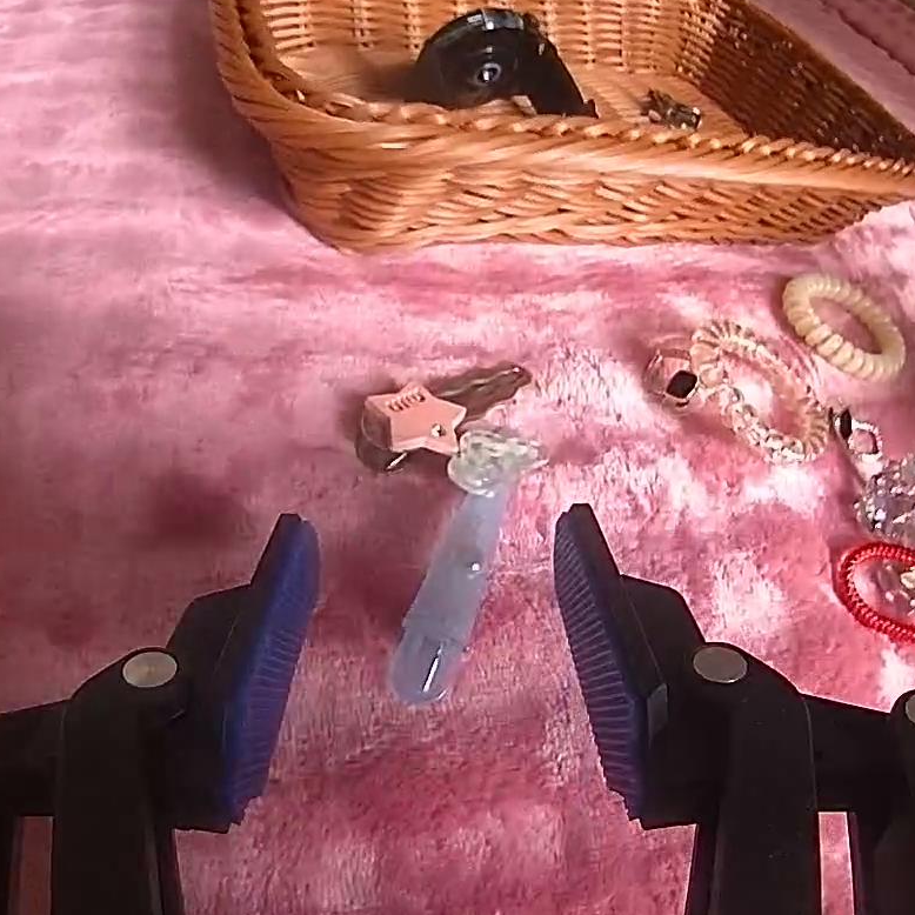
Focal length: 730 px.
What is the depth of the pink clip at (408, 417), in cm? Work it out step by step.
True size ~ 2.1 cm
Edges: (368, 414), (459, 422)
Size in pixels = sqrt((459 - 368)**2 + (422 - 414)**2) = 91 px
Depth = focal length * true size / size in pixels = 730 * 2.1 / 91 = 16.8 cm
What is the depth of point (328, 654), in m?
0.128
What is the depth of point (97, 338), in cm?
16.7
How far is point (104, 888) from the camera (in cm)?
4.5
